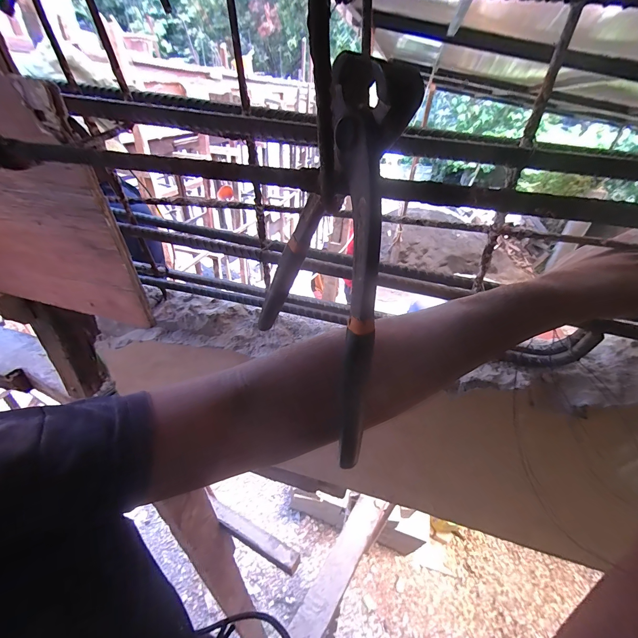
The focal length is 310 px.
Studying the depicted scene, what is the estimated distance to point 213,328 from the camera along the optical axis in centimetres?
39.6

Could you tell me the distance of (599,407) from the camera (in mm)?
286

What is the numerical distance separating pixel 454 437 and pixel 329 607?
108.2 centimetres

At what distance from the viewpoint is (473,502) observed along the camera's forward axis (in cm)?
41.2

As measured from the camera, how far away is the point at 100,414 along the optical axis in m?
0.18

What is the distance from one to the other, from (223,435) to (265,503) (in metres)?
2.48

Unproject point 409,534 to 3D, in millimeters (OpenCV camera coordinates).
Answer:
(571, 1355, 1929)

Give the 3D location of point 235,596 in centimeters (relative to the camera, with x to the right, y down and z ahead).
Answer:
(-34.2, 113.4, 125.0)

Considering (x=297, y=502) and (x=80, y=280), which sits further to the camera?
(x=297, y=502)

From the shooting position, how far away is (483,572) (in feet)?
6.95

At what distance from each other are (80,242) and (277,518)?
2.52 metres

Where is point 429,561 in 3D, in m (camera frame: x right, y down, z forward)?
(0.793, 1.744, 2.198)

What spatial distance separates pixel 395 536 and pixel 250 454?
2.25 meters

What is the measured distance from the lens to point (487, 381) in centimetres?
30.6

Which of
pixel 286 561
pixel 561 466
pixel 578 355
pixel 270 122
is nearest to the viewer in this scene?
pixel 270 122

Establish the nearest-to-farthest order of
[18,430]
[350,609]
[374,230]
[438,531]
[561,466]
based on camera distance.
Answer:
1. [374,230]
2. [18,430]
3. [561,466]
4. [350,609]
5. [438,531]

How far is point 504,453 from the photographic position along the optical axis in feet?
1.15

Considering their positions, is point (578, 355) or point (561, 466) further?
point (561, 466)

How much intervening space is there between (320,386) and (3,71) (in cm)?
32.1

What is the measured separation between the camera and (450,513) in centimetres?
43.6

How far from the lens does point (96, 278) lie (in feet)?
1.12

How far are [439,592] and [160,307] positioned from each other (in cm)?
274.3

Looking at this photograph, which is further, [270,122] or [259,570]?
[259,570]
